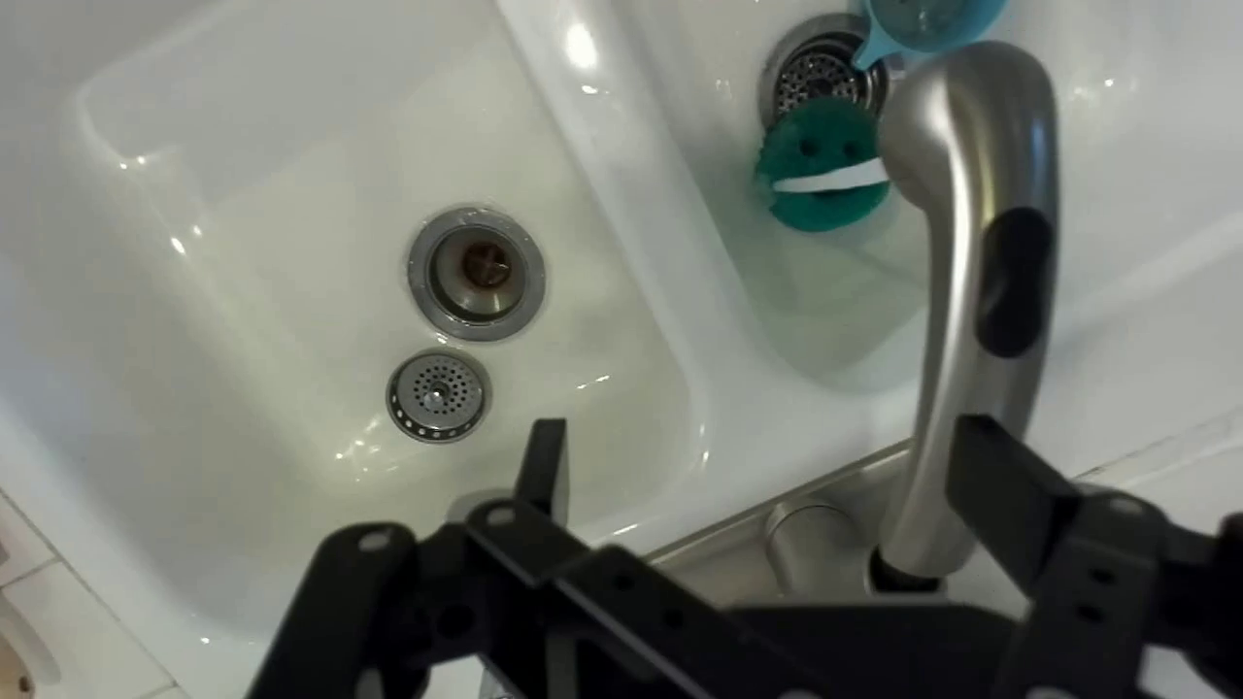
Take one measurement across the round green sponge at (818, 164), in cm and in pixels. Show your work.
Actual size: about 9.6 cm
Edge pixels: (806, 102), (832, 229)
Size in the image = sqrt((832 - 806)^2 + (229 - 102)^2) = 130 px
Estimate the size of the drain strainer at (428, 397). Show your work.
Actual size: about 8.2 cm
Edge pixels: (386, 397), (486, 397)
Size in the image = 486 - 386 = 100 px
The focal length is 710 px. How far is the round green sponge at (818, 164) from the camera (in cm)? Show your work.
Distance from the camera = focal length * actual size / size in the image = 710 * 9.6 / 130 = 52.4 cm
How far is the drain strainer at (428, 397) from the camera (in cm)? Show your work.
Distance from the camera = focal length * actual size / size in the image = 710 * 8.2 / 100 = 58.2 cm
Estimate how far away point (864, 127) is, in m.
0.533
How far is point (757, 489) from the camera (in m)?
0.436
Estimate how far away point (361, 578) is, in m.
0.099
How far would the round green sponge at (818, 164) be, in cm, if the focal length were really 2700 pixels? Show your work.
Distance from the camera = focal length * actual size / size in the image = 2700 * 9.6 / 130 = 199.4 cm
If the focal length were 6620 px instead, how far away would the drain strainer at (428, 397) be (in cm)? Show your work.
Distance from the camera = focal length * actual size / size in the image = 6620 * 8.2 / 100 = 542.8 cm
